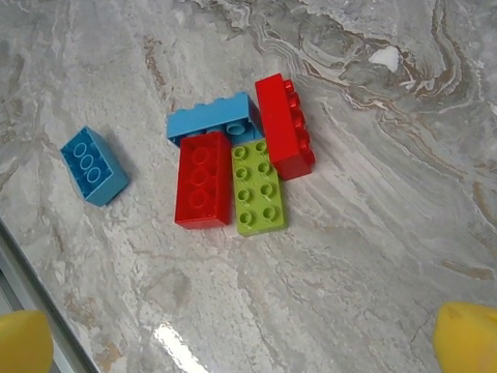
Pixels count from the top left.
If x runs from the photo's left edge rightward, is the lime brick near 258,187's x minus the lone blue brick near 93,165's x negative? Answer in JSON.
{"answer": "no"}
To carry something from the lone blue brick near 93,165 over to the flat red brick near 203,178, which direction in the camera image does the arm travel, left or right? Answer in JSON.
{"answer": "right"}
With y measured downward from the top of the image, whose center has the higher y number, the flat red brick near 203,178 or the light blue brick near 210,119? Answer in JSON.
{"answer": "the flat red brick"}
